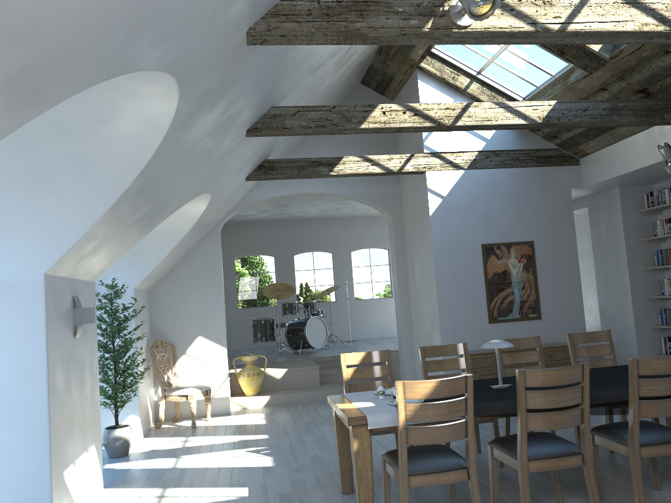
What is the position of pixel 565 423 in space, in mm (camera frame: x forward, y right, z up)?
(3499, 1383, -1036)

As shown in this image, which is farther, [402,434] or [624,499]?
[624,499]

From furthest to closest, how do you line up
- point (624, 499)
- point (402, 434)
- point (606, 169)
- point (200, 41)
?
point (606, 169)
point (624, 499)
point (402, 434)
point (200, 41)

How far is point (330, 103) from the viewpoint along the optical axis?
8162 millimetres

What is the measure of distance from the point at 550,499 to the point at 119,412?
443 centimetres

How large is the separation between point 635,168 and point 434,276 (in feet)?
8.87

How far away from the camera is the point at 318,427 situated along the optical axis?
6925 mm

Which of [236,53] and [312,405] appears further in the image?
[312,405]

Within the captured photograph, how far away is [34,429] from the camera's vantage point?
3.79 m

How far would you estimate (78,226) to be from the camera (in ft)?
12.8

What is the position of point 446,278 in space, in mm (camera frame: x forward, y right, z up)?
(7554, 1444, -354)

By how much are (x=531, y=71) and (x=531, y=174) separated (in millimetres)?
1389

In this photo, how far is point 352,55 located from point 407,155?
1.56 metres

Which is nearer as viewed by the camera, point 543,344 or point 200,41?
point 200,41

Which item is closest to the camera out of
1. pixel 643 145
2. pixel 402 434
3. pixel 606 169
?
pixel 402 434

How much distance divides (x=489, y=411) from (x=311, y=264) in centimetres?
1021

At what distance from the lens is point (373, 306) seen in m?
13.9

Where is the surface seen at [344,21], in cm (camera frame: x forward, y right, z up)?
(350, 5, 139)

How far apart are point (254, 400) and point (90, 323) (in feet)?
13.1

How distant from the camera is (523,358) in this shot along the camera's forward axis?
219 inches

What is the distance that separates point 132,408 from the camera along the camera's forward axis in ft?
22.7

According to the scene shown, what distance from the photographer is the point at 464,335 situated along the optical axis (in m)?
7.52

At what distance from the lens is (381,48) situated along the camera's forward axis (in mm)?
7724
